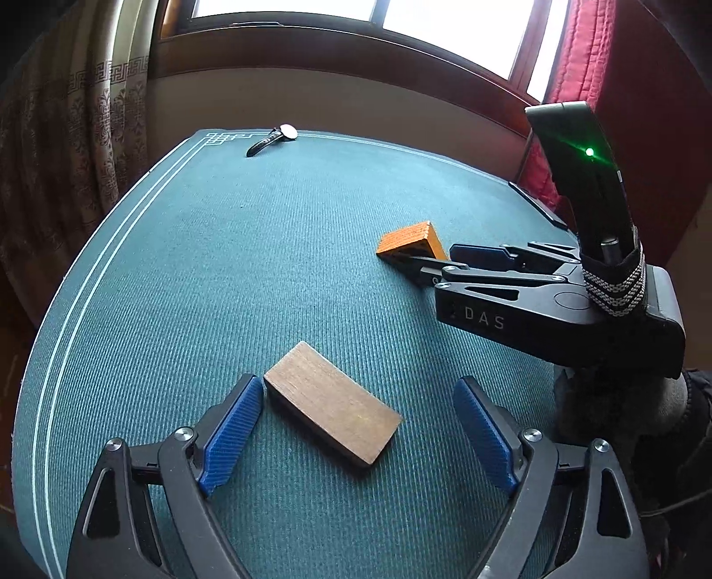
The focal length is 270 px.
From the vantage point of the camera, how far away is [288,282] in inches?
6.53

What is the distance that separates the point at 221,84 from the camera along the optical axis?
41.8cm

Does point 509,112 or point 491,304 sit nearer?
point 491,304

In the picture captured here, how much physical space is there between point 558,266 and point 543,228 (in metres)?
0.306

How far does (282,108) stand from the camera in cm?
49.7

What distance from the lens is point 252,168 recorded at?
26.8 centimetres

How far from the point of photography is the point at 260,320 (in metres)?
0.143

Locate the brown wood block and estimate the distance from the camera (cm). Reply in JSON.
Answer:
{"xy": [333, 405], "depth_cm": 10.8}

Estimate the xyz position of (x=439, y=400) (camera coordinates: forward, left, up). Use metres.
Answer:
(0.134, -0.044, -0.052)

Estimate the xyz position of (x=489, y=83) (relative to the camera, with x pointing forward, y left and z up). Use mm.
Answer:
(482, -347, 570)

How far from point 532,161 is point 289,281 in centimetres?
73.3

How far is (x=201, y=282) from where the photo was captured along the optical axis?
150 millimetres

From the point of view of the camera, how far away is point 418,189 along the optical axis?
0.314m

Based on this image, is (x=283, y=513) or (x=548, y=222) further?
(x=548, y=222)

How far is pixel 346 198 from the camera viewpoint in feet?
0.831

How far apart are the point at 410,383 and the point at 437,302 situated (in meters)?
0.045

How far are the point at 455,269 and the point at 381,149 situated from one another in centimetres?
34.1

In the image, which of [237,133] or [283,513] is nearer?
[283,513]
